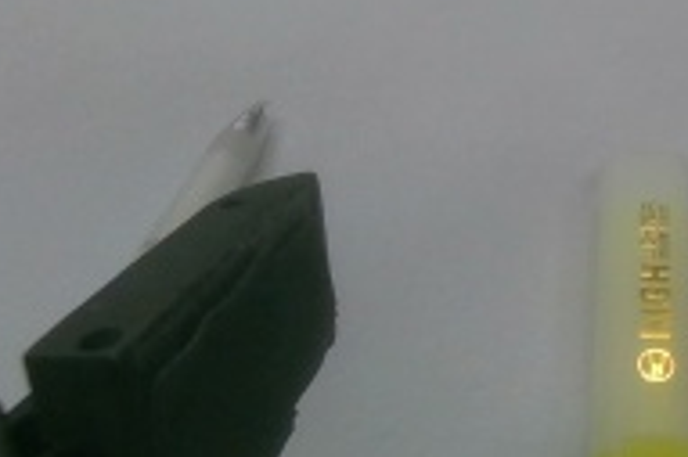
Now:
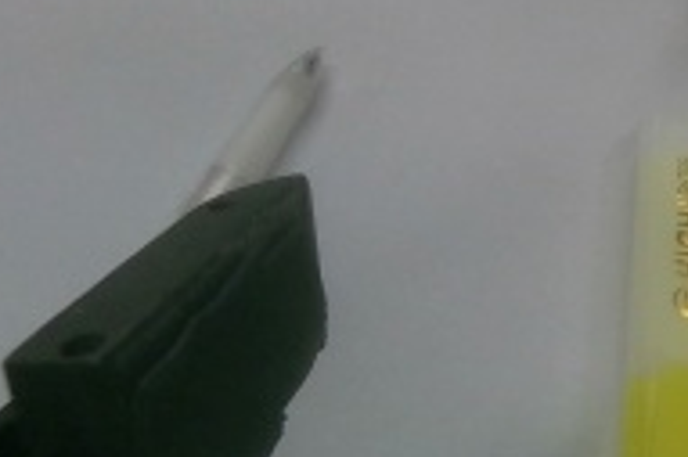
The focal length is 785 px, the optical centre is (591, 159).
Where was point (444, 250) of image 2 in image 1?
[398, 315]
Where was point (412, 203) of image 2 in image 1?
[364, 265]
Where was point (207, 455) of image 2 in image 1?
on the gripper
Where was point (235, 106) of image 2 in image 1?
[178, 168]
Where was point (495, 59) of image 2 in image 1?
[451, 101]
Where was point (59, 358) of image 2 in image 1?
on the gripper
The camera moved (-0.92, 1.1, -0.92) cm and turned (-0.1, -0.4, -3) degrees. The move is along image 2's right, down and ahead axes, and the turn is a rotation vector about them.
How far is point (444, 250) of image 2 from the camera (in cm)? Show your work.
Same point in image 1: (398, 315)
Lens distortion: small
Corrected for the turn = (398, 315) rotated by (0.1, 0.4, 3) degrees = (396, 303)
Parallax in y = 303 − 250 = 53 px
Pixels from centre = 303 − 159 = 144 px
Depth = (focal length × move down − pixels from centre × move ahead) / parallax = (785 × 1.1 − 144 × (-0.92)) / 53 = (863.5 − (-132.48)) / 53 = 995.98 / 53 = 18.8 cm
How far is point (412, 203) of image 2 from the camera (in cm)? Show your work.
Same point in image 1: (364, 265)
Lens distortion: small
Corrected for the turn = (364, 265) rotated by (0.1, 0.4, 3) degrees = (365, 252)
Parallax in y = 252 − 203 = 49 px
Pixels from centre = 252 − 159 = 93 px
Depth = (focal length × move down − pixels from centre × move ahead) / parallax = (785 × 1.1 − 93 × (-0.92)) / 49 = (863.5 − (-85.56)) / 49 = 949.06 / 49 = 19.4 cm
